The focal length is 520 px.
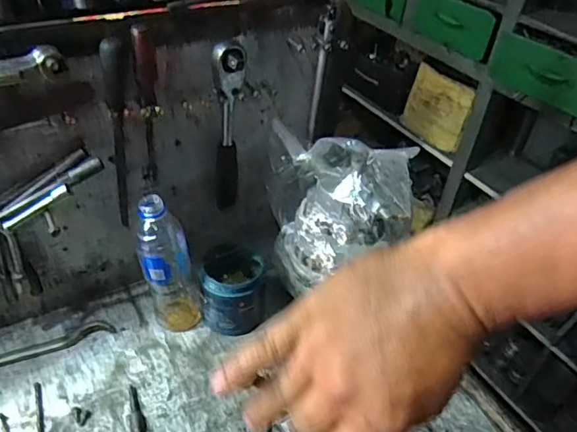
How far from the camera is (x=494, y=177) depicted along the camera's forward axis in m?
1.638

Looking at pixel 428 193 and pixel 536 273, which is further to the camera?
pixel 428 193

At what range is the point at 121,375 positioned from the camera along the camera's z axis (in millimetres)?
678

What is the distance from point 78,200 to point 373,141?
1459 mm

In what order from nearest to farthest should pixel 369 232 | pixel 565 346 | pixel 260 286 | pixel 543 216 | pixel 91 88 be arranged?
1. pixel 543 216
2. pixel 91 88
3. pixel 369 232
4. pixel 260 286
5. pixel 565 346

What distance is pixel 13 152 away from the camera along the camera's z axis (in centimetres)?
57.4

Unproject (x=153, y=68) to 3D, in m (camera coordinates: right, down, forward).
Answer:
(-0.148, -0.163, 0.570)

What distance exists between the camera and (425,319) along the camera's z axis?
0.279m

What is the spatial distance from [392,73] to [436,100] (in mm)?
234

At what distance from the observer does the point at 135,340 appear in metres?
0.721

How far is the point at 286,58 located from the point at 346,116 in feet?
4.482

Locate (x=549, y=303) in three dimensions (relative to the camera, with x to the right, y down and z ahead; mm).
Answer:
(135, 45, 268)

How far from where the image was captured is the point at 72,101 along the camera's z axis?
1.831 feet

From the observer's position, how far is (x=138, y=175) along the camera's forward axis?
675 mm

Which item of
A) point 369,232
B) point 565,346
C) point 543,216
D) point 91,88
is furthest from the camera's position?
point 565,346

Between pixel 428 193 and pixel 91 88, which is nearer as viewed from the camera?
pixel 91 88

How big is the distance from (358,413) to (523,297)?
10.4cm

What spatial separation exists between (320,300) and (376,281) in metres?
0.033

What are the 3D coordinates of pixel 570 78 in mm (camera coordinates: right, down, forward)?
(591, -288, 1088)

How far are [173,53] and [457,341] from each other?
46.4 cm

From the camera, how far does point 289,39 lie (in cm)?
66.9

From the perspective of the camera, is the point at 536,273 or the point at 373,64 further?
the point at 373,64

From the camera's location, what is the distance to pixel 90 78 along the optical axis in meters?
0.558
